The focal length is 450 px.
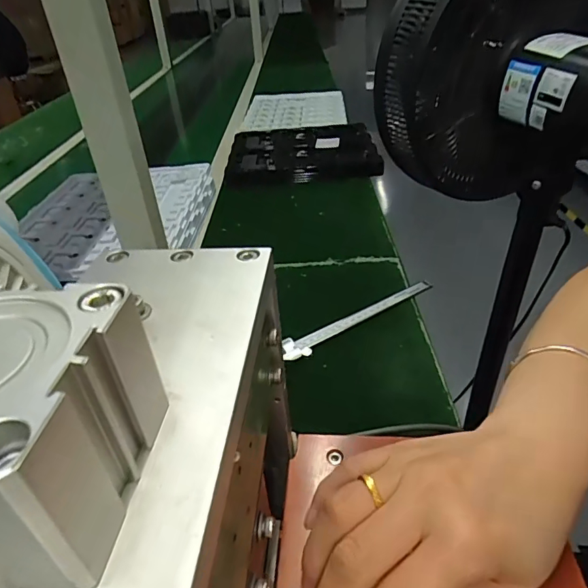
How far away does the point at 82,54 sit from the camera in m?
0.393

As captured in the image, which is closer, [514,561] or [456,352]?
[514,561]

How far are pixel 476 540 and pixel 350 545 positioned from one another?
0.048m

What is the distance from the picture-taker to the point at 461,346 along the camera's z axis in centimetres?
88.0

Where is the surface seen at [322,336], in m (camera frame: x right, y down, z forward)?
(0.032, 0.048, 0.510)

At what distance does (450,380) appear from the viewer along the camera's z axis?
2.973 ft

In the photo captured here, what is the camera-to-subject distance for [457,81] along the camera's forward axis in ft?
2.068

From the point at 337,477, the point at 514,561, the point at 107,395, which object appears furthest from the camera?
the point at 337,477

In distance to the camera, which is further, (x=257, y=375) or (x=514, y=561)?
(x=257, y=375)

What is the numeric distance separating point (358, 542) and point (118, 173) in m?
0.405

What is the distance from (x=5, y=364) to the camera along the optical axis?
0.092 metres

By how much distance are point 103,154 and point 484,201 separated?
21.05 inches

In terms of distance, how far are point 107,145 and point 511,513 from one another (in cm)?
43.9

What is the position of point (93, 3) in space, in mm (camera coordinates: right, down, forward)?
(-169, -245, 380)

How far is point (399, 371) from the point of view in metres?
0.466

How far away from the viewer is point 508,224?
2.357 ft

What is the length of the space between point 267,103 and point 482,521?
1.438 meters

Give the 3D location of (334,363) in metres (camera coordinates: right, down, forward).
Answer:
(0.042, 0.072, 0.475)

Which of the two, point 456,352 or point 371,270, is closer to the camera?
point 371,270

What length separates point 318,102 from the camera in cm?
134.7

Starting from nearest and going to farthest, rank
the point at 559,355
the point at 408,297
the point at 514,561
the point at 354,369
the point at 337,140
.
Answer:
1. the point at 514,561
2. the point at 559,355
3. the point at 354,369
4. the point at 408,297
5. the point at 337,140

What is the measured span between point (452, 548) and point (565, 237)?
1.788ft

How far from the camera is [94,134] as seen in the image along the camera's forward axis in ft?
1.428
